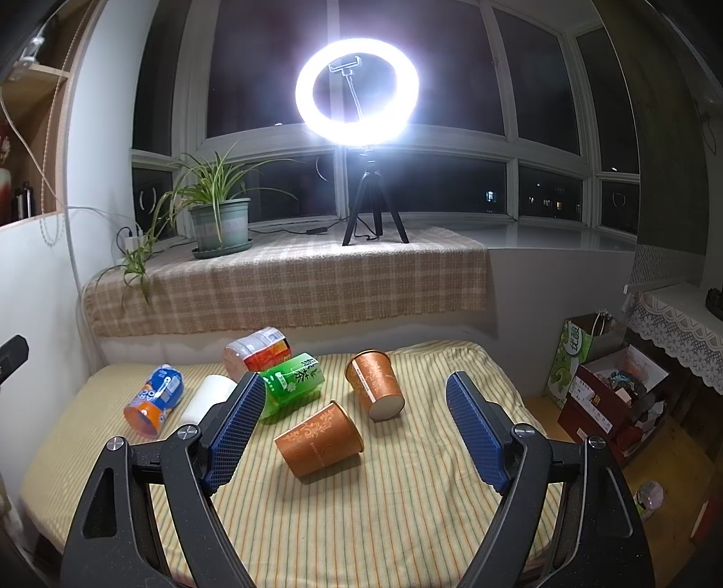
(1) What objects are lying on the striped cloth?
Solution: Two orange-brown cups, plastic bottles, a white cylindrical object
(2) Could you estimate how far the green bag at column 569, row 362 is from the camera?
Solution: roughly 57.1 cm
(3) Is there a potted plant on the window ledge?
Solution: Yes, there is.
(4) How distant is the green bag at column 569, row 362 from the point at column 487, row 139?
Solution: roughly 114.0 cm
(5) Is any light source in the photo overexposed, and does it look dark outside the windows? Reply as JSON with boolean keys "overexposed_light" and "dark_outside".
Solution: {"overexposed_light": true, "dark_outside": true}
